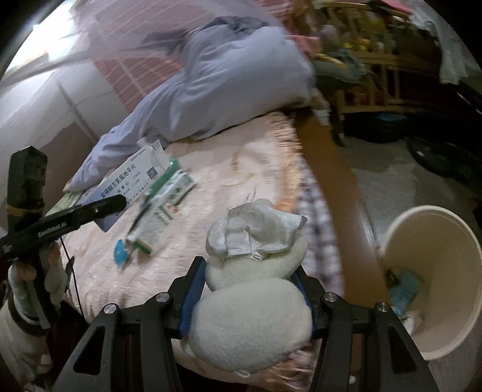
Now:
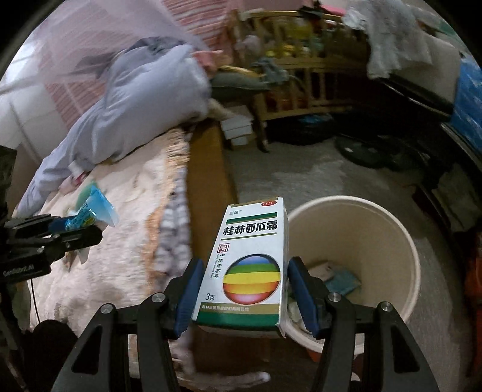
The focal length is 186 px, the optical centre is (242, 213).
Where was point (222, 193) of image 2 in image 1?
[352, 191]
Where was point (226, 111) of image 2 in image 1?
[324, 100]
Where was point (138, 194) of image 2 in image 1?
[243, 178]
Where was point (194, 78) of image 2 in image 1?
[298, 61]
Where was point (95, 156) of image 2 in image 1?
[174, 132]
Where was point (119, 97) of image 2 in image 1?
[209, 72]
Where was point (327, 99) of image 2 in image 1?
[401, 98]
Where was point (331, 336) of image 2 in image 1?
on the gripper
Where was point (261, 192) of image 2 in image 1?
hidden
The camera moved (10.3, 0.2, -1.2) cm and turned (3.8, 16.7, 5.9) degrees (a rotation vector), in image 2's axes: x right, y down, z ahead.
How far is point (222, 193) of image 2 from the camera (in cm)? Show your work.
Match in image 1: (352, 191)
Lens distortion: too large to triangulate
Estimated depth ≈ 25.7 cm
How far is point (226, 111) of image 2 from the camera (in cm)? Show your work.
Match in image 1: (324, 100)
Lens distortion: too large to triangulate
Estimated depth ≈ 43.6 cm
